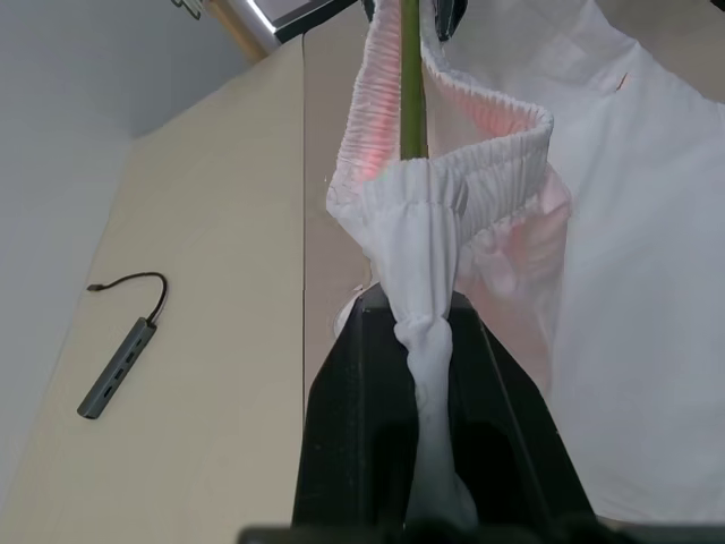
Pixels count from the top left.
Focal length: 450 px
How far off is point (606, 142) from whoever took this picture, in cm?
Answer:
28.5 centimeters
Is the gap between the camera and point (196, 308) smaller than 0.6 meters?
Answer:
Yes
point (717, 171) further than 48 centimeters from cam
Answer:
No
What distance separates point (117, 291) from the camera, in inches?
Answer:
22.3 inches
